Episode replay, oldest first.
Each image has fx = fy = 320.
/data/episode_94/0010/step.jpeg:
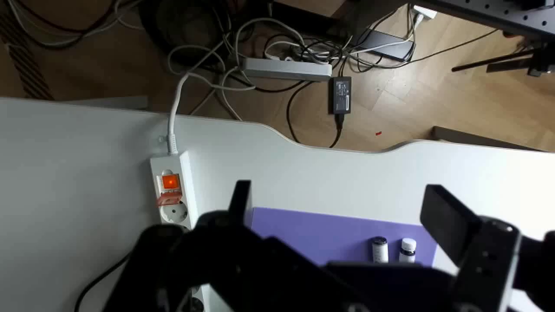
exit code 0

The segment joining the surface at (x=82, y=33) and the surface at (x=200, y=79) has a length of 43.3 cm.
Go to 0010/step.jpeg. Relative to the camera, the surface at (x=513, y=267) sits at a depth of 8.8 cm.
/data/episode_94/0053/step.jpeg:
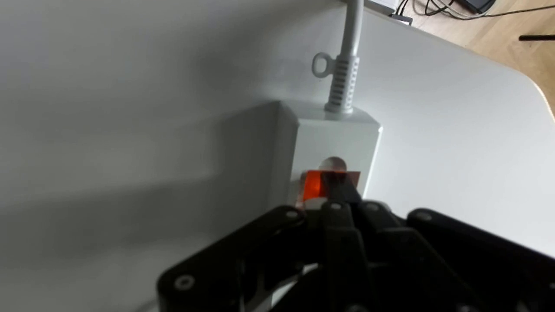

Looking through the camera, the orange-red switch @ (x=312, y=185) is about 16.5 cm away.
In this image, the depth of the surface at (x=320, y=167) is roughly 16.2 cm.
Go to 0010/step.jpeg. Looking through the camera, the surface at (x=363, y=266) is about 9.6 cm away.
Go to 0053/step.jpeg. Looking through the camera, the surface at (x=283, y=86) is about 18.1 cm away.
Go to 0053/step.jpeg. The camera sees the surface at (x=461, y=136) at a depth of 21.7 cm.
